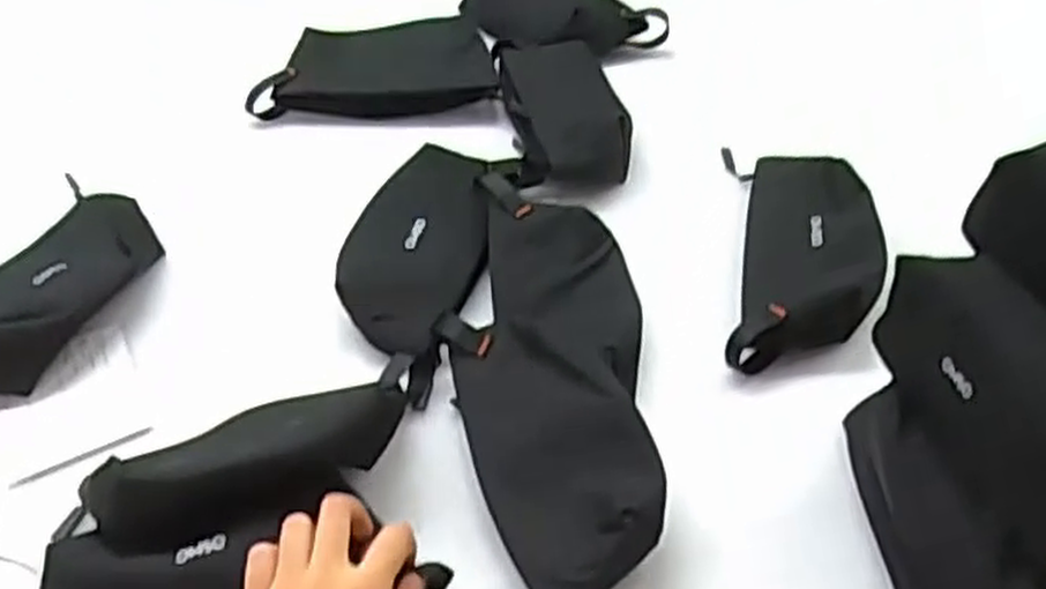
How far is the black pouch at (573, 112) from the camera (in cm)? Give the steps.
Opposite edges: (569, 41), (569, 184)
Physical span ≈ 12.1 cm
Span in the image = 184 - 41 = 143 px
Focal length ≈ 930 px
Depth = focal length × physical span / span in the image = 930 × 12.1 / 143 = 78.7 cm
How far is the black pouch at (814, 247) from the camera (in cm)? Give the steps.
Opposite edges: (761, 157), (761, 371)
Physical span ≈ 15.5 cm
Span in the image = 371 - 157 = 214 px
Depth = focal length × physical span / span in the image = 930 × 15.5 / 214 = 67.4 cm
